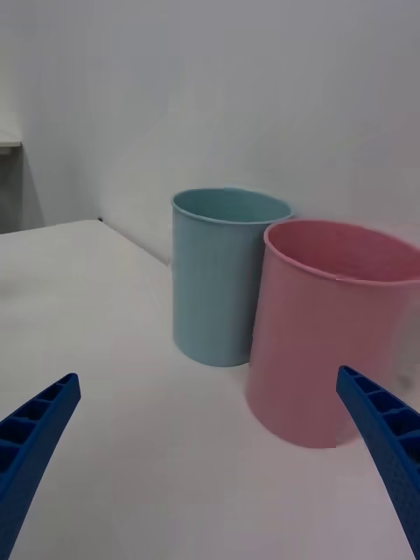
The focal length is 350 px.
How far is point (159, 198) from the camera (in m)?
0.76
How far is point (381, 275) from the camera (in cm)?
40.2
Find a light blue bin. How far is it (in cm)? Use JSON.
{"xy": [218, 248], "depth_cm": 41.4}
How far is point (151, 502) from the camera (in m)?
0.33
